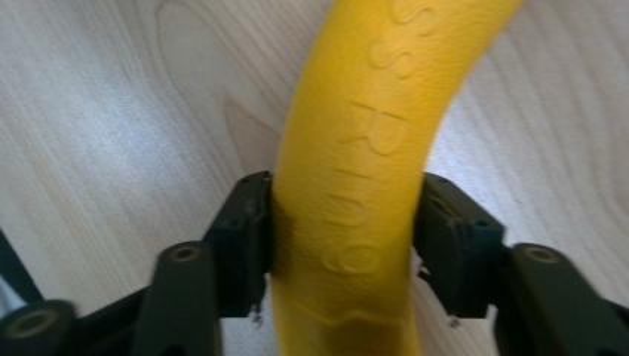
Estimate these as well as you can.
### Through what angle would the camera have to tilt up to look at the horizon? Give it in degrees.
84 degrees.

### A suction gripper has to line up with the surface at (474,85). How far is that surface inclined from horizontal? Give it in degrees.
0 degrees.

